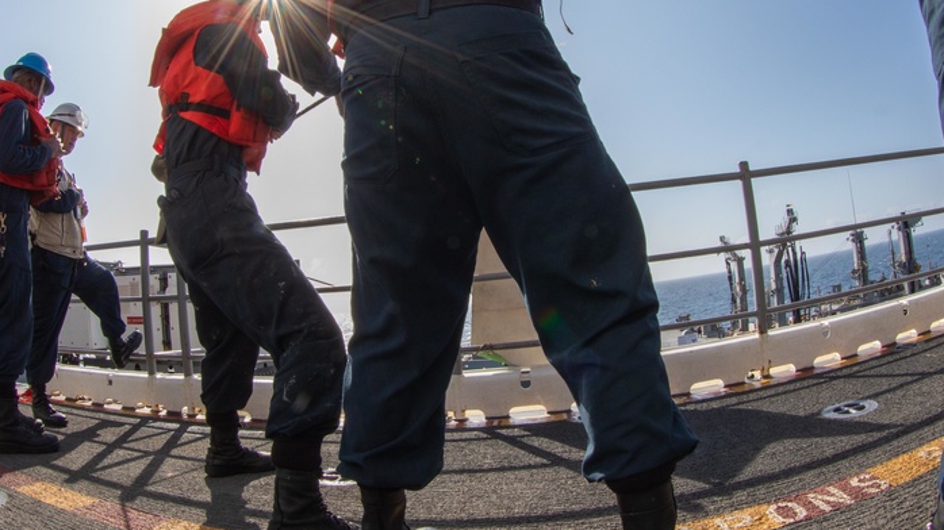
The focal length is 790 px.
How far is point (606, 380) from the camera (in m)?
1.244
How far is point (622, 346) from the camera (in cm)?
125.9
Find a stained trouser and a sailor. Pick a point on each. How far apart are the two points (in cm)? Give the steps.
Stained trouser: pixel (538, 212), depth ≈ 131.5 cm
Sailor: pixel (471, 161), depth ≈ 136.3 cm
Offset in the image plane ≈ 14.1 cm
Depth offset = 136.3 - 131.5 = 4.8 cm
Distance = √(offset in the image plane² + depth offset²) = √(14.1² + 4.8²) = 14.9 cm
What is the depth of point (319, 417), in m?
1.904
